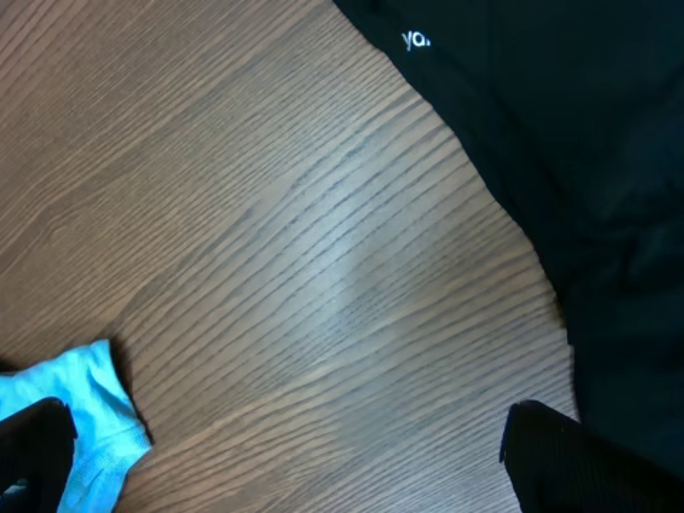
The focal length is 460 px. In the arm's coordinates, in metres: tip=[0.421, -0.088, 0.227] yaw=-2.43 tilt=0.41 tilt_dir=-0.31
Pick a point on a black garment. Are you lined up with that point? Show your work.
Black garment: at (584, 90)
Where the gripper would land: (363, 277)
Offset right in the picture ≈ 0.126 m
Offset up in the picture ≈ 0.116 m
Picture right, in the arm's axes = (cos(yaw), sin(yaw)) = (cos(-2.43), sin(-2.43)) = (-0.757, -0.653)
Picture up, in the arm's axes = (-sin(yaw), cos(yaw)) = (0.653, -0.757)
Move = offset right × picture right + offset up × picture up = 0.126 × (-0.757, -0.653) + 0.116 × (0.653, -0.757) = (-0.020, -0.170) m
Goal = tip + move = (0.421, -0.088) + (-0.020, -0.170) = (0.401, -0.258) m
Distance to move = √((-0.020)² + (-0.170)²) = 0.171 m
Lined up (within 0.02 m)? 0.171 ≥ 0.02, so no
